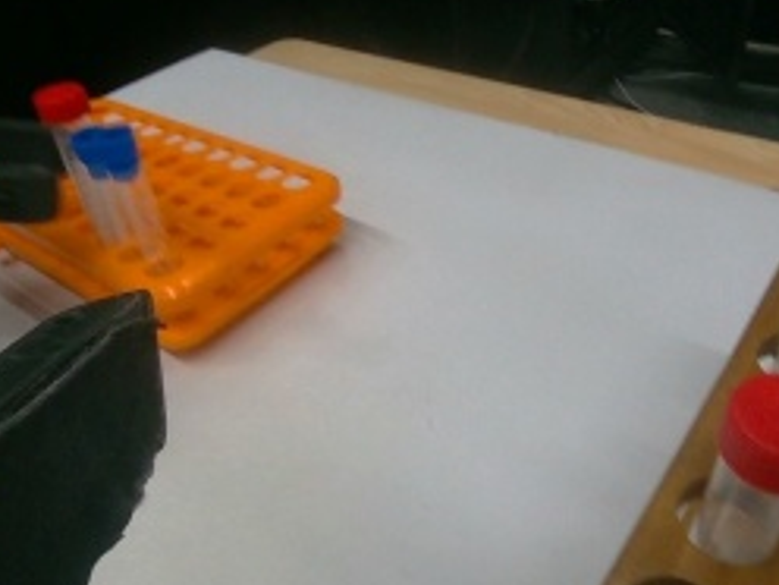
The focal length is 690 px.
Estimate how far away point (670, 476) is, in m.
0.169
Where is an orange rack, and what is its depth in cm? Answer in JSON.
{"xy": [249, 221], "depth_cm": 35.1}
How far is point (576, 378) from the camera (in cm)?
30.9
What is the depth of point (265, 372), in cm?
32.9
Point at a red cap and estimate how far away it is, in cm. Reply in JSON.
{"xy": [774, 432], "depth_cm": 12.1}
